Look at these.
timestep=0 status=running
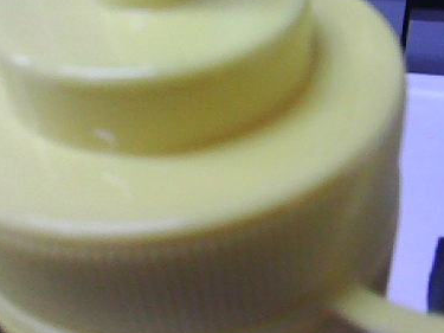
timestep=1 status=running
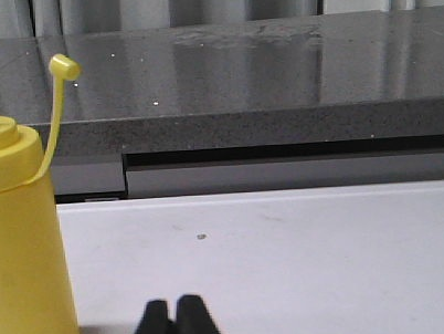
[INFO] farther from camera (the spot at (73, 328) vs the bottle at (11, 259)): the spot at (73, 328)
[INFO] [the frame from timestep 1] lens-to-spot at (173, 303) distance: 42.7 cm
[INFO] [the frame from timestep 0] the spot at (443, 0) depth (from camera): 33.1 cm
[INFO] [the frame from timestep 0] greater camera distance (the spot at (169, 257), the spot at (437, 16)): the spot at (437, 16)
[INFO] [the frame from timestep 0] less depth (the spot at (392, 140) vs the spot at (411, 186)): the spot at (392, 140)
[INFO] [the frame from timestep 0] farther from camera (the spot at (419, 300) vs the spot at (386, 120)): the spot at (419, 300)
